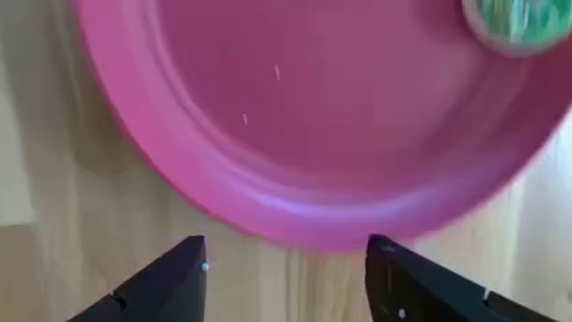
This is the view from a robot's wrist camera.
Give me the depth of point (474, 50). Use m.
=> 0.189 m
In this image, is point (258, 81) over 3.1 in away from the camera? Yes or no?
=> yes
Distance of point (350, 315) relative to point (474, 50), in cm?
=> 12.6 cm
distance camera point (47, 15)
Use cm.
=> 14.5 cm
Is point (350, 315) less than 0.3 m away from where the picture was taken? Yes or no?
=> yes
